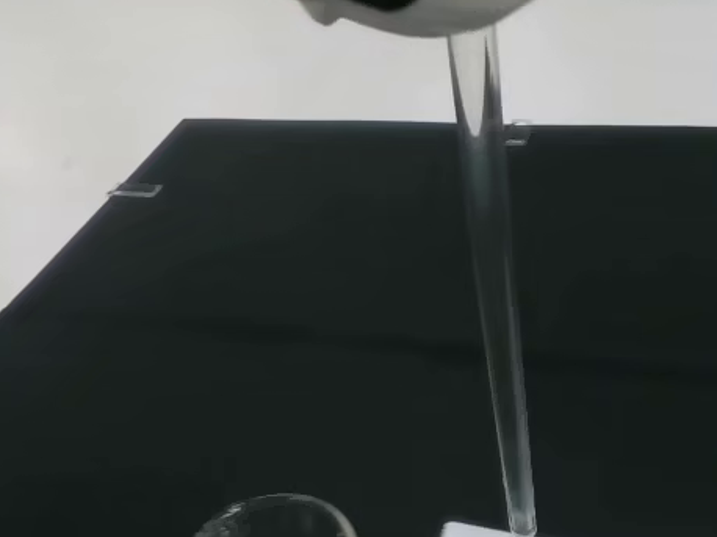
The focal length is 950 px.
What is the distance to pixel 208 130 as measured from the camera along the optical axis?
0.966 meters

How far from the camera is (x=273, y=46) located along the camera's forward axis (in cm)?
320.5

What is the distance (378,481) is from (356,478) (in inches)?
0.52

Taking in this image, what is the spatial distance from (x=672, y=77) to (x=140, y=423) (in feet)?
7.740

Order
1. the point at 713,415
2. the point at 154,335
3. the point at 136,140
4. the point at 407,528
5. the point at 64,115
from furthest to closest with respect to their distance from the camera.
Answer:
the point at 64,115, the point at 136,140, the point at 154,335, the point at 713,415, the point at 407,528

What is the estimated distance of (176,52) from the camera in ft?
10.719

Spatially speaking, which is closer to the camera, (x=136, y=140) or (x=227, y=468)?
(x=227, y=468)

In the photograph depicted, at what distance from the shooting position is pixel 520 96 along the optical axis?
2675 millimetres

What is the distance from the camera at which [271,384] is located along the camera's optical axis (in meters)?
0.626

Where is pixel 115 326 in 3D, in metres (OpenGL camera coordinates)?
(-0.180, -0.043, -0.699)

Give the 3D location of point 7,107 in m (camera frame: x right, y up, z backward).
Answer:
(-1.122, 0.516, -3.032)

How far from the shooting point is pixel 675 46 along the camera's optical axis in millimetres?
2825

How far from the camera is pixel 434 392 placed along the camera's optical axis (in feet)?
1.984

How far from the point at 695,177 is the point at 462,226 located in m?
0.194

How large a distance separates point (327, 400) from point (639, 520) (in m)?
0.200

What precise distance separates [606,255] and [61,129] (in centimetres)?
242.5

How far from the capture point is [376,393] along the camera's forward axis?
1.997ft

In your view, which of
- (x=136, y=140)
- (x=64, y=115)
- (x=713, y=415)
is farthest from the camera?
(x=64, y=115)

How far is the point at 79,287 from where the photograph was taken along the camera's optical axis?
0.748 meters

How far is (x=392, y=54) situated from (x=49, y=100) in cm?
109.9

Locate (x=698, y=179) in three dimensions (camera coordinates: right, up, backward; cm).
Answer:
(27.2, 7.1, -78.6)

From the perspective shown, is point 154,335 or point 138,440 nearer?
point 138,440

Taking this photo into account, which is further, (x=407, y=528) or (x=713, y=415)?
(x=713, y=415)
